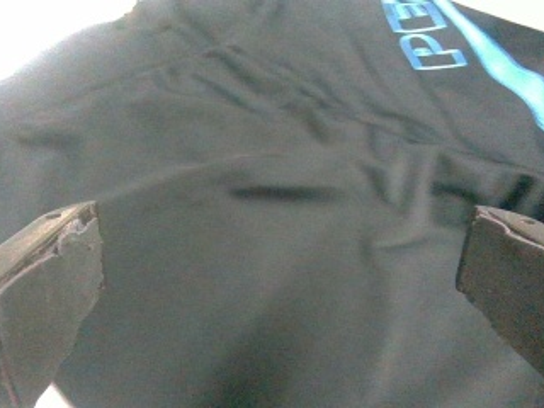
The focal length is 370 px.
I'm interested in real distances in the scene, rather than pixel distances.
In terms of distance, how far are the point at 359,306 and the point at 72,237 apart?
122mm

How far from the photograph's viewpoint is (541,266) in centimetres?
6.6

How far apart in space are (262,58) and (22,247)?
0.189 m

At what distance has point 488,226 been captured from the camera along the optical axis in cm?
7.5

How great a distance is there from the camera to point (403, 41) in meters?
0.261

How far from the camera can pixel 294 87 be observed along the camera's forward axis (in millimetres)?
215

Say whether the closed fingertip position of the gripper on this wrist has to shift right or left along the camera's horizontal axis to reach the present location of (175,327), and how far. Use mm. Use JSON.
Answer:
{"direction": "left", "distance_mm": 39}

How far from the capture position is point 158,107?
19.0 centimetres

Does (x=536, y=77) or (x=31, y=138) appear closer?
(x=31, y=138)

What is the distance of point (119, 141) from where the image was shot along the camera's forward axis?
17.6 centimetres

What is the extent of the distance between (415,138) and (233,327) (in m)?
0.148

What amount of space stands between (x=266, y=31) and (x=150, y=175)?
12.9 cm

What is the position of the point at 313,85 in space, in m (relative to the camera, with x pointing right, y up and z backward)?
(0.024, 0.069, -0.219)

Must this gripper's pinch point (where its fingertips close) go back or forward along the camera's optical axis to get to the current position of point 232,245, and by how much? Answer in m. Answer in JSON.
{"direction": "forward", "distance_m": 0.049}

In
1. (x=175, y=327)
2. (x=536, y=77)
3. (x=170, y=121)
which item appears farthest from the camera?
(x=536, y=77)

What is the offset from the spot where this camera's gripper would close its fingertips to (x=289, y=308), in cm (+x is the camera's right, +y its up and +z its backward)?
(0.6, -3.6, -4.0)

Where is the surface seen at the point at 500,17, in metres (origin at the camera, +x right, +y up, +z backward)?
(0.178, 0.146, -0.300)

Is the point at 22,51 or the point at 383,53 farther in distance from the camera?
the point at 383,53

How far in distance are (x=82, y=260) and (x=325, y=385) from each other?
10.6cm

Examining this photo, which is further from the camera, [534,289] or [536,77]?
[536,77]

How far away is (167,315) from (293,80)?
0.148m

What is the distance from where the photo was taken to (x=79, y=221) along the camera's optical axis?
3.07 inches

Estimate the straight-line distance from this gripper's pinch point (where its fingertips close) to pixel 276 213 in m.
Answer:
0.061

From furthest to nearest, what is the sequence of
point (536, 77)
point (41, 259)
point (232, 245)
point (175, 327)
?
point (536, 77) → point (232, 245) → point (175, 327) → point (41, 259)

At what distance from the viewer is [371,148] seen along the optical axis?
0.679ft

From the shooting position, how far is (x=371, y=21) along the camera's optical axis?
0.266 metres

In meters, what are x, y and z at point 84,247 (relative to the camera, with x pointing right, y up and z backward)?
(-0.041, -0.009, -0.077)
